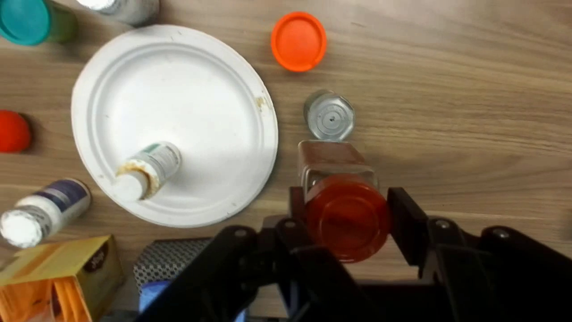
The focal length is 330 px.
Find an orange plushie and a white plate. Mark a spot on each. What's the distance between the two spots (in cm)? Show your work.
Orange plushie: pixel (14, 131), depth ≈ 33.8 cm
White plate: pixel (196, 88), depth ≈ 35.8 cm
Offset in the image plane ≈ 18.8 cm
Depth offset = 35.8 − 33.8 = 2.0 cm
Total distance = √(offset in the image plane² + depth offset²) = √(18.8² + 2.0²) = 18.9 cm
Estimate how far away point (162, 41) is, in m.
0.325
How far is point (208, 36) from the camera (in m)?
0.325
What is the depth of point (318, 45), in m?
0.301
